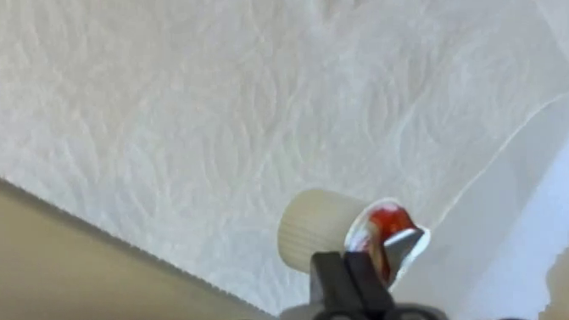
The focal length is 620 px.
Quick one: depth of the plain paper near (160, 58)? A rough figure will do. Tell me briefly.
I'd say 8 inches.
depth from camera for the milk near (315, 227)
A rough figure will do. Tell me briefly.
7 inches.
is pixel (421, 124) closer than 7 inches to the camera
no
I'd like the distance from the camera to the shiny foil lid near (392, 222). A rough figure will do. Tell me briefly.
Roughly 7 inches.
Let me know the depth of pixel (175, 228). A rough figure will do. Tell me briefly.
Roughly 9 inches from the viewpoint.
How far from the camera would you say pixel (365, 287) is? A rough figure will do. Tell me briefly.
Looks like 6 inches.
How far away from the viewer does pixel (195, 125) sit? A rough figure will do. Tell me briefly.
Estimated at 9 inches.
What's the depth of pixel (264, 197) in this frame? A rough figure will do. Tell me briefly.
I'd say 10 inches.
